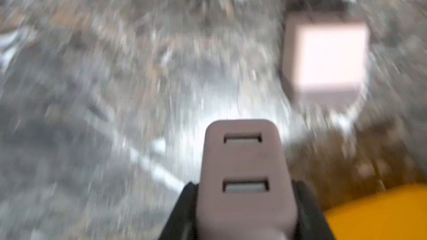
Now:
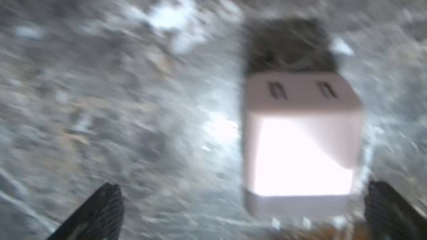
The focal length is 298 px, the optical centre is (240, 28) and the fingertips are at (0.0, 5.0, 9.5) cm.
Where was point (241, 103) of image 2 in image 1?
[279, 37]
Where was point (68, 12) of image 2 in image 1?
out of view
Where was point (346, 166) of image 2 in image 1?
[359, 66]
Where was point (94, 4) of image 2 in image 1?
out of view
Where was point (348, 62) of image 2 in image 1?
[352, 5]
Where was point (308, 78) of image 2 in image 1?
[330, 13]
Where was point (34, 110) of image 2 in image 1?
[131, 46]
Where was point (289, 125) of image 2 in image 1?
[324, 36]
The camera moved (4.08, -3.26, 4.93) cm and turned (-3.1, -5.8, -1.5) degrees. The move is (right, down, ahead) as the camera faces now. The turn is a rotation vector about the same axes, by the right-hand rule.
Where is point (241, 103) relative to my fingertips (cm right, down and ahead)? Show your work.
Same point in image 1: (279, 37)
Lens distortion: small
With the camera's turn undone = (279, 37) rotated by (3.1, 5.8, 1.5) degrees = (310, 22)
Disparity in y = 22 - 103 = -81 px
Pixels from centre = 22 - 28 = -6 px
Depth = (focal length * move down - pixels from centre * move ahead) / disparity = (298 * (-3.26) - (-6) * 4.93) / (-81) = (-971.48 - (-29.58)) / (-81) = -941.9 / (-81) = 11.6 cm
Right of the camera ≈ 0.0 cm
Down from the camera ≈ 2.7 cm
Offset = (right, down, depth) - fingertips = (0.0, 2.7, 11.6) - (0.0, 5.0, 9.5) = (0.0, -2.3, 2.1) cm
If I closed now, would that point be between the fingertips? no
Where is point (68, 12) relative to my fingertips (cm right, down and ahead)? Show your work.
Same point in image 1: out of view, so can't triangulate
Depth by eye ≈ 10.8 cm
Right of the camera = (x - centre x) * depth / focal length = (68 - 240) * 10.8 / 298 = -6.2 cm
Down from the camera = (y - centre y) * depth / focal length = (12 - 28) * 10.8 / 298 = -0.6 cm
Offset = (right, down, depth) - fingertips = (-6.2, -0.6, 10.8) - (0.0, 5.0, 9.5) = (-6.2, -5.6, 1.3) cm
If I closed now, would that point be between the fingertips? no
